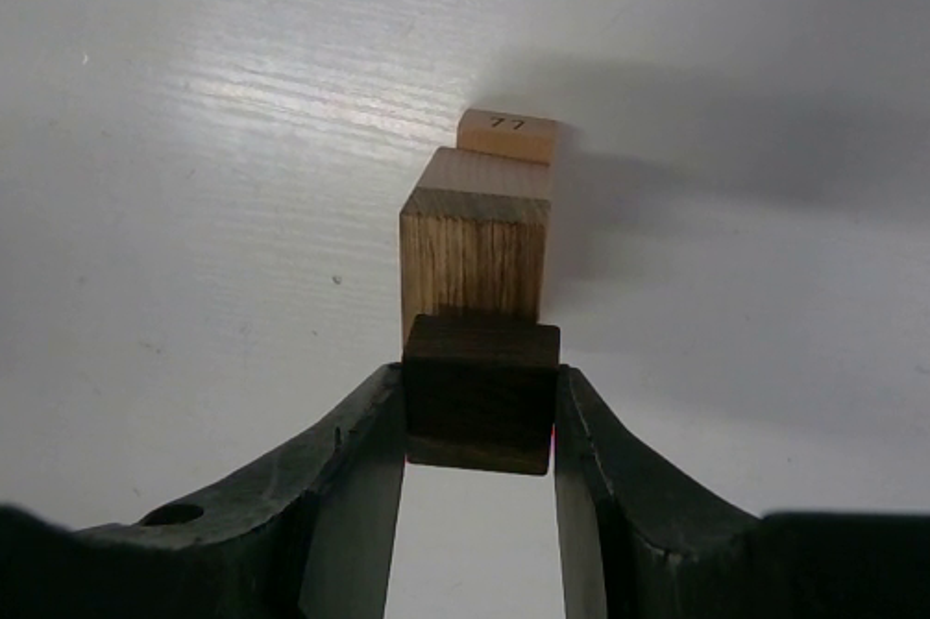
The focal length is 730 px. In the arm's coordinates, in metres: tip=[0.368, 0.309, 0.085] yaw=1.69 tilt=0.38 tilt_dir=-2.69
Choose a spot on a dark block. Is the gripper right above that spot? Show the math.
Dark block: at (477, 372)
Where the gripper would land: (481, 383)
Offset right in the picture ≈ 0.000 m
Offset up in the picture ≈ 0.007 m
Picture right, in the arm's axes = (cos(yaw), sin(yaw)) = (cos(1.69), sin(1.69)) = (-0.119, 0.993)
Picture up, in the arm's axes = (-sin(yaw), cos(yaw)) = (-0.993, -0.119)
Move = offset right × picture right + offset up × picture up = 0.000 × (-0.119, 0.993) + 0.007 × (-0.993, -0.119) = (-0.007, -0.001) m
Goal = tip + move = (0.368, 0.309) + (-0.007, -0.001) = (0.361, 0.308) m
Distance to move = √((-0.007)² + (-0.001)²) = 0.007 m
Lined up (within 0.02 m)? 0.007 < 0.02, so yes
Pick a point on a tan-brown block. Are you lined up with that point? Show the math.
Tan-brown block: at (511, 135)
Where the gripper would land: (481, 383)
Offset right in the picture ≈ -0.002 m
Offset up in the picture ≈ 0.035 m
Picture right, in the arm's axes = (cos(yaw), sin(yaw)) = (cos(1.69), sin(1.69)) = (-0.119, 0.993)
Picture up, in the arm's axes = (-sin(yaw), cos(yaw)) = (-0.993, -0.119)
Move = offset right × picture right + offset up × picture up = -0.002 × (-0.119, 0.993) + 0.035 × (-0.993, -0.119) = (-0.035, -0.006) m
Goal = tip + move = (0.368, 0.309) + (-0.035, -0.006) = (0.333, 0.303) m
Distance to move = √((-0.035)² + (-0.006)²) = 0.036 m
Lined up (within 0.02 m)? 0.036 ≥ 0.02, so no
